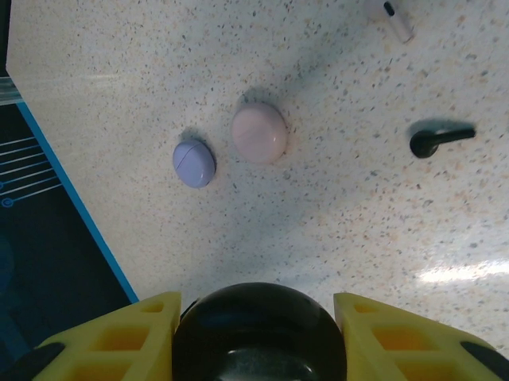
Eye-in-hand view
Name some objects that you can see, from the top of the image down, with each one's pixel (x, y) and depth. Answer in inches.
black earbud: [424, 144]; 7.0 in
lavender oval case: [194, 163]; 11.8 in
black mat: [54, 277]; 22.9 in

